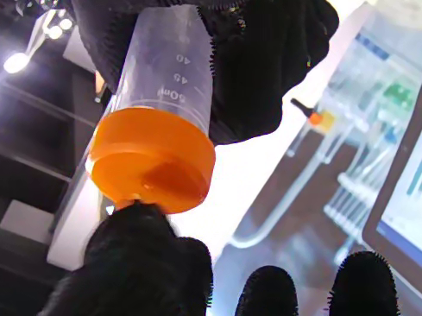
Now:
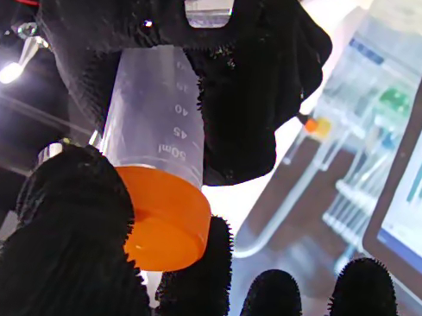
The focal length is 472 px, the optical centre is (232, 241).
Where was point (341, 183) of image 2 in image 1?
[343, 176]
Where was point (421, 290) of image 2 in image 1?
[417, 280]
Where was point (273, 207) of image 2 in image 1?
[276, 199]
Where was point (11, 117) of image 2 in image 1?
[16, 107]
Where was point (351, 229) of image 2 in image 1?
[352, 221]
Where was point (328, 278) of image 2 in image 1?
[327, 269]
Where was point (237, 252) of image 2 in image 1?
[240, 243]
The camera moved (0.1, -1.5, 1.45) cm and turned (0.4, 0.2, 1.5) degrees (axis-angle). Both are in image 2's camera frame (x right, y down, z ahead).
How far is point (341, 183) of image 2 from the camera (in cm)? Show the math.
In image 1: (343, 176)
Lens distortion: small
With the camera's turn undone = (343, 176) rotated by (-0.4, -0.2, -1.5) degrees = (339, 177)
Parallax in y = 177 − 183 = -6 px, too small to triangulate
Depth ≈ 91.1 cm
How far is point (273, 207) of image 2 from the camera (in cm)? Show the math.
In image 1: (276, 199)
Lens distortion: small
With the camera's turn undone = (276, 199) rotated by (-0.4, -0.2, -1.5) degrees = (273, 201)
Parallax in y = 201 − 207 = -6 px, too small to triangulate
Depth ≈ 106.0 cm
